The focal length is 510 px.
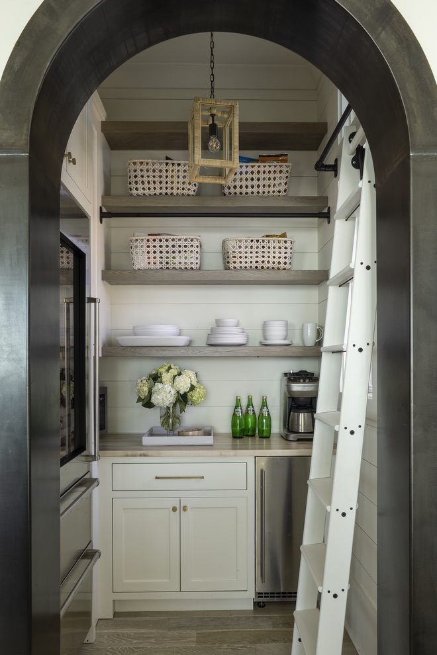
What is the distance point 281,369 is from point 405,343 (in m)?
2.08

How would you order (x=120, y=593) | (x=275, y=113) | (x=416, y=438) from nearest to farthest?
(x=416, y=438) < (x=120, y=593) < (x=275, y=113)

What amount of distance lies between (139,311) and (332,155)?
4.95 ft

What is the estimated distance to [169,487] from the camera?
2703mm

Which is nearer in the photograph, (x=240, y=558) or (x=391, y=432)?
(x=391, y=432)

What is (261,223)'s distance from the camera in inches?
129

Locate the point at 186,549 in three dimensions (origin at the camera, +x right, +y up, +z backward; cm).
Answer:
(-17, -118, -270)

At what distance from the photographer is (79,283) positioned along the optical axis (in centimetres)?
239

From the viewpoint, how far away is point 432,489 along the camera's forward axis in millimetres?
1153

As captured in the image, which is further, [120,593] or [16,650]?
[120,593]

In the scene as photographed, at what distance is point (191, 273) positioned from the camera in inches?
114

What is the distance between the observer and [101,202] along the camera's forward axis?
2.91 meters

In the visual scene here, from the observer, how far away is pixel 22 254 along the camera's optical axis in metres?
1.17

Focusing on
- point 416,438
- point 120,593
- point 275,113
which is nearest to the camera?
point 416,438

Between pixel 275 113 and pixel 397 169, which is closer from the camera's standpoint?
pixel 397 169

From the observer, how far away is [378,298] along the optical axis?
53.9 inches

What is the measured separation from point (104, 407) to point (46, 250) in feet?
6.39

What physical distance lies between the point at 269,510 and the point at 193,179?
1749mm

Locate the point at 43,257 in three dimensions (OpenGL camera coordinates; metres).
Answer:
(-0.44, 0.18, -1.27)

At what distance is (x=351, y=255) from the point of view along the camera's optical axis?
2.08 m

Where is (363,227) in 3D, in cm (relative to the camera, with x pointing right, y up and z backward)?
(49, 34, -173)

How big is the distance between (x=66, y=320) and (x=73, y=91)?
39.6 inches

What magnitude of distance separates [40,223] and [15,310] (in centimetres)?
23
